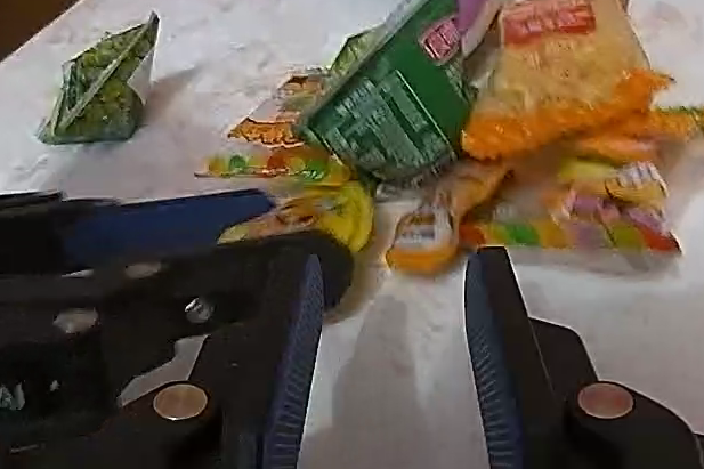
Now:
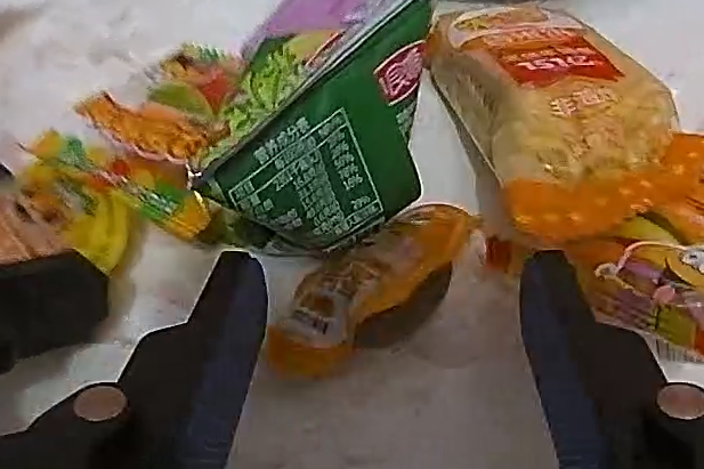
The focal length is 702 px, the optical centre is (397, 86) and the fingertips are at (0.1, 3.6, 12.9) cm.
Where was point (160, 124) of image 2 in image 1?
[290, 125]
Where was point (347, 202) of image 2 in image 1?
[418, 140]
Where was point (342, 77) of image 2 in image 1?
[395, 48]
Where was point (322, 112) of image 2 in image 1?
[383, 76]
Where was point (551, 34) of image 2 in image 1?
[568, 4]
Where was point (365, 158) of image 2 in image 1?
[425, 105]
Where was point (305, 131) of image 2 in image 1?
[372, 91]
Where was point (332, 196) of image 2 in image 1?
[405, 137]
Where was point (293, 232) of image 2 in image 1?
[381, 168]
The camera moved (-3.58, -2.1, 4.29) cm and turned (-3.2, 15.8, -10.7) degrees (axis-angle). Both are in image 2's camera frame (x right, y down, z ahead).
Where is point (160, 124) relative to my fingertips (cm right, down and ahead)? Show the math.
Same point in image 1: (290, 125)
Lens distortion: too large to triangulate
Depth ~ 15.0 cm
Right of the camera ~ -5.3 cm
Down from the camera ~ 0.9 cm
Offset = (right, down, depth) - fingertips = (-5.3, 0.9, 15.0) - (0.1, 3.6, 12.9) = (-5.4, -2.7, 2.1) cm
Would closing now pinch that exact spot? no
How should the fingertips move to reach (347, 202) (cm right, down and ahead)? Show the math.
Same point in image 1: (418, 140)
Lens distortion: small
With the camera's turn undone = (418, 140) rotated by (3.2, -15.8, 10.7) degrees = (215, 86)
Disparity in x = 215 - 347 = -132 px
Pixels from centre = 215 - 397 = -182 px
Depth = (focal length * move right - pixels from centre * move ahead) / disparity = (702 * (-3.58) - (-182) * 4.29) / (-132) = (-2513.16 - (-780.78)) / (-132) = -1732.38 / (-132) = 13.1 cm
Right of the camera = (x - centre x) * depth / focal length = (347 - 397) * 13.1 / 702 = -0.9 cm
Down from the camera = (y - centre y) * depth / focal length = (202 - 86) * 13.1 / 702 = 2.2 cm
Offset = (right, down, depth) - fingertips = (-0.9, 2.2, 13.1) - (0.1, 3.6, 12.9) = (-1.0, -1.4, 0.2) cm
Would closing now pinch that exact spot? maybe
